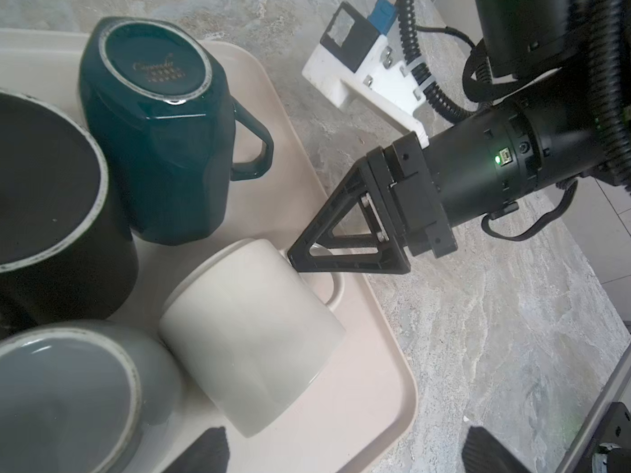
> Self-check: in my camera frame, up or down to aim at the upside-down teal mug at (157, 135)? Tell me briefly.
The answer is up.
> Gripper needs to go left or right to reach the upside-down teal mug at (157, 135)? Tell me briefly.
Looks like left.
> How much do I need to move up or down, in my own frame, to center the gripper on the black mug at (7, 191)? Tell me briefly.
A correction of 59 millimeters up.
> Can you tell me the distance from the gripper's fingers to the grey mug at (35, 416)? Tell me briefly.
About 99 millimeters straight-line.
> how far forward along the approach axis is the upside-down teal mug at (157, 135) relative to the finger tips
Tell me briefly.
The upside-down teal mug at (157, 135): 92 millimeters.
